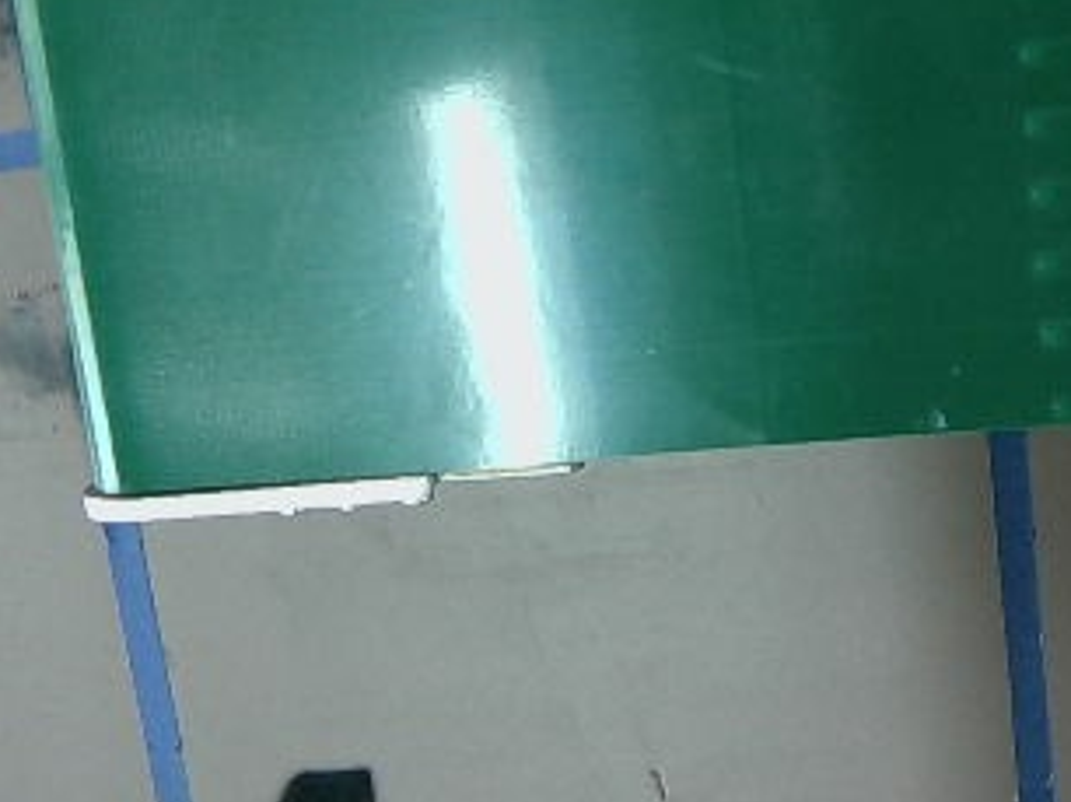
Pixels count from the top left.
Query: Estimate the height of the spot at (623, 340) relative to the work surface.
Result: 69 mm.
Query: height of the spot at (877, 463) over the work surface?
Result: 0 mm.
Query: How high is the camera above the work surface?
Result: 410 mm.
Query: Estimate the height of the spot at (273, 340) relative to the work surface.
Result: 69 mm.
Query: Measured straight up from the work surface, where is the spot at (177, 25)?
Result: 68 mm.
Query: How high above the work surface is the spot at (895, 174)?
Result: 67 mm.
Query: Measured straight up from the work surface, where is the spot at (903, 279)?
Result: 68 mm.
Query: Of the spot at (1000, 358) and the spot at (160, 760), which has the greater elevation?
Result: The spot at (1000, 358).
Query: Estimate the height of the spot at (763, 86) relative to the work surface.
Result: 67 mm.
